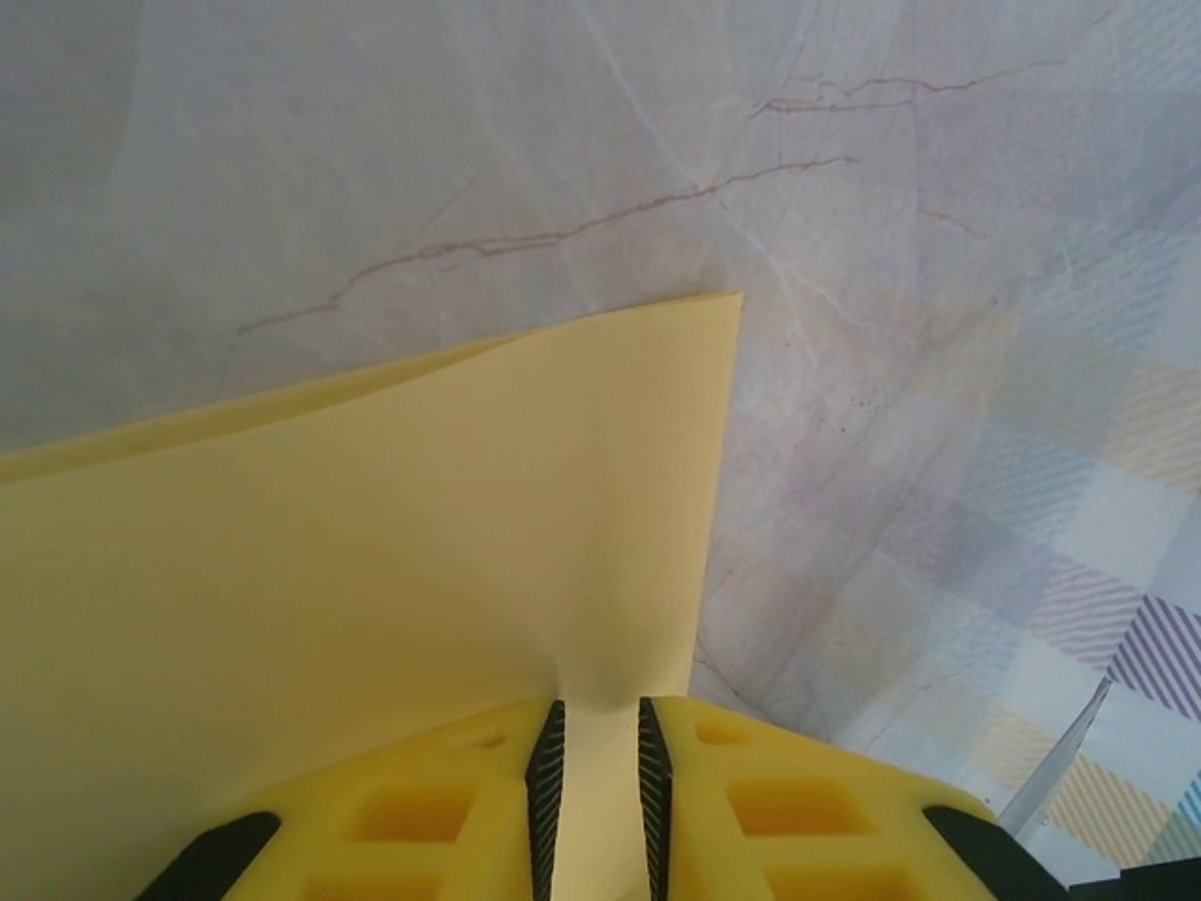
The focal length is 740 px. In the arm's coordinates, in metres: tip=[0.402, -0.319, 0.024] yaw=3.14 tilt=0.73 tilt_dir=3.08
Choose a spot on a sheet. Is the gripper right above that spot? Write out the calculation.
Sheet: pixel (376, 564)
Going straight down, the gripper lands at: (576, 714)
Offset right in the picture ≈ -0.023 m
Offset up in the picture ≈ 0.035 m
Picture right, in the arm's axes = (cos(yaw), sin(yaw)) = (cos(3.14), sin(3.14)) = (-1.000, 0.002)
Picture up, in the arm's axes = (-sin(yaw), cos(yaw)) = (-0.002, -1.000)
Move = offset right · picture right + offset up · picture up = -0.023 · (-1.000, 0.002) + 0.035 · (-0.002, -1.000) = (0.023, -0.035) m
Target = tip + move = (0.402, -0.319) + (0.023, -0.035) = (0.425, -0.354) m
Length of the move = √(0.023² + (-0.035)²) = 0.042 m
Lined up (within 0.02 m)? 0.042 ≥ 0.02, so no
